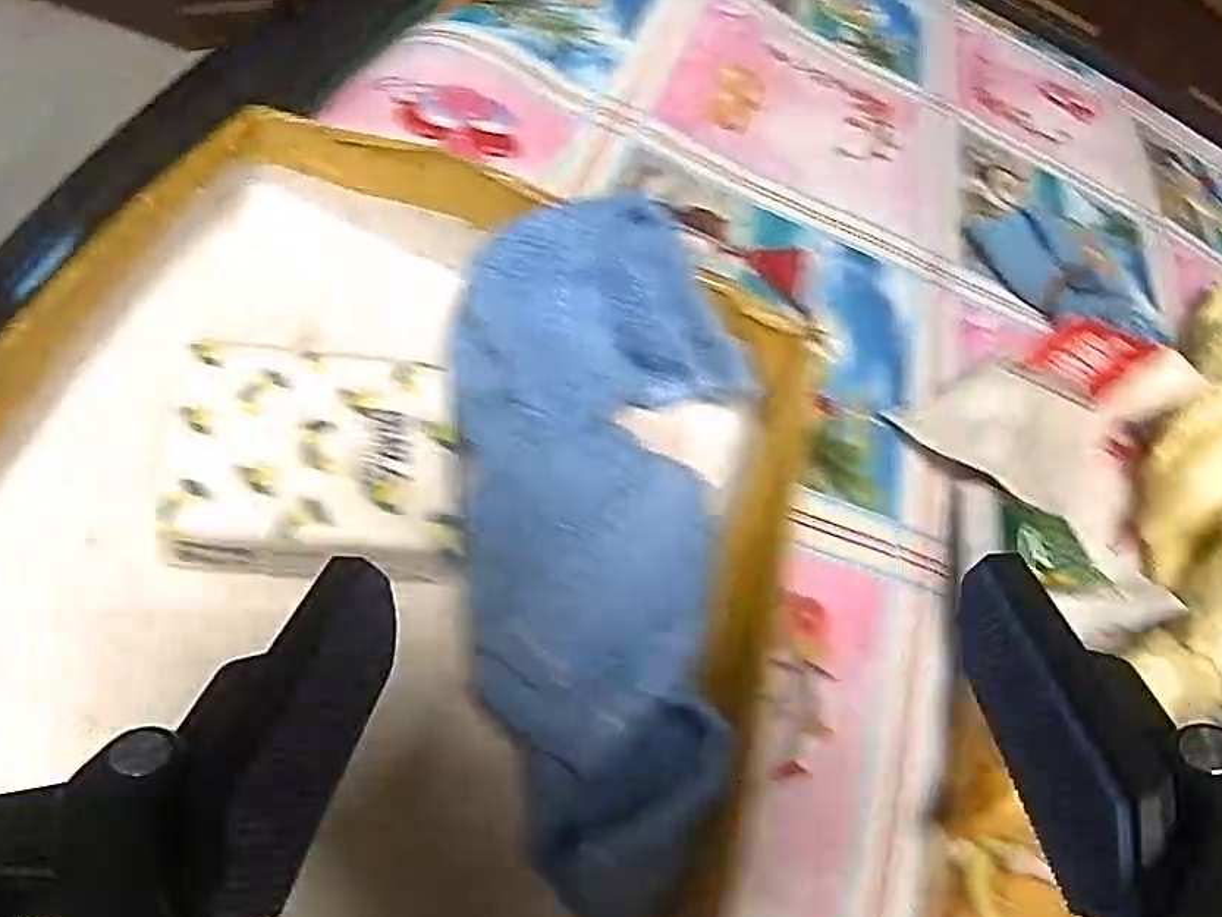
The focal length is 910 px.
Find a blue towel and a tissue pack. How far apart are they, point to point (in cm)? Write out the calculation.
Blue towel: pixel (596, 479), depth: about 19.4 cm
Tissue pack: pixel (310, 459), depth: about 19.7 cm
Offset in the image plane: about 6.8 cm
Depth offset = 19.7 - 19.4 = 0.3 cm
Straight-line distance = sqrt(offset in the image plane^2 + depth offset^2) = sqrt(6.8^2 + 0.3^2) = 6.8 cm
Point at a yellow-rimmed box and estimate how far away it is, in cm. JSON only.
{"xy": [750, 539], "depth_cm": 21.9}
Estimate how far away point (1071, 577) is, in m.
0.260
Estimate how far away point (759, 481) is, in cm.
23.4
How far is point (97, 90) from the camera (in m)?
1.277
